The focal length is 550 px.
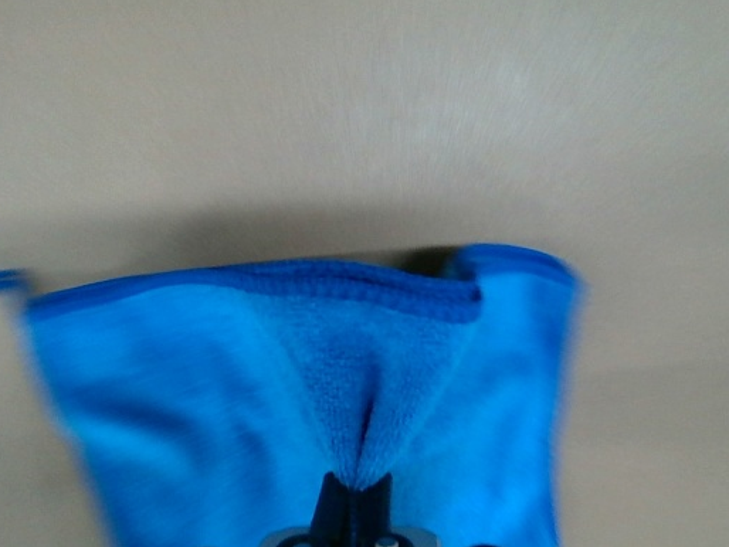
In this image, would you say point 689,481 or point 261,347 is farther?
point 689,481

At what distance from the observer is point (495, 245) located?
0.20 metres

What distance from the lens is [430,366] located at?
0.525ft

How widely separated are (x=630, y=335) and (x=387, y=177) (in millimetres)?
112

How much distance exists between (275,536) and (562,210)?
0.15m

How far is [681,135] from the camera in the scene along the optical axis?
195mm

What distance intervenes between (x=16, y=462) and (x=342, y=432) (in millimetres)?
156

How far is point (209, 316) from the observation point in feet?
0.59

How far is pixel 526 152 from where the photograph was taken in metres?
0.20

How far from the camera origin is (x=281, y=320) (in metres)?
0.16

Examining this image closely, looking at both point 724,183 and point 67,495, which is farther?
point 67,495

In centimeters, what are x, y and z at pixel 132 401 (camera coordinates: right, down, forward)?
(-8.1, 4.5, 19.5)

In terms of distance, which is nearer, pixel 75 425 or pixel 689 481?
pixel 75 425

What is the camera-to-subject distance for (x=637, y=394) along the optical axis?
0.21m

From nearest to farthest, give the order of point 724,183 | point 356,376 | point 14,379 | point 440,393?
point 356,376 → point 440,393 → point 724,183 → point 14,379

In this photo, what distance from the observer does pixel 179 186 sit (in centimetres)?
20.3

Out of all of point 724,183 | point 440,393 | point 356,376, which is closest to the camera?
point 356,376

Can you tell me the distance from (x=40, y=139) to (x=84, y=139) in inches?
0.60

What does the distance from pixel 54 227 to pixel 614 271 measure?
0.686 feet

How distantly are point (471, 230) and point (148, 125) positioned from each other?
0.398ft

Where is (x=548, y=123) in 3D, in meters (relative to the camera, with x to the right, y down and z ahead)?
(0.066, -0.053, 0.195)

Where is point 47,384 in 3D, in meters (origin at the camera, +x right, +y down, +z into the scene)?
(-0.111, 0.039, 0.195)

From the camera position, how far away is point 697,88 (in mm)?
192
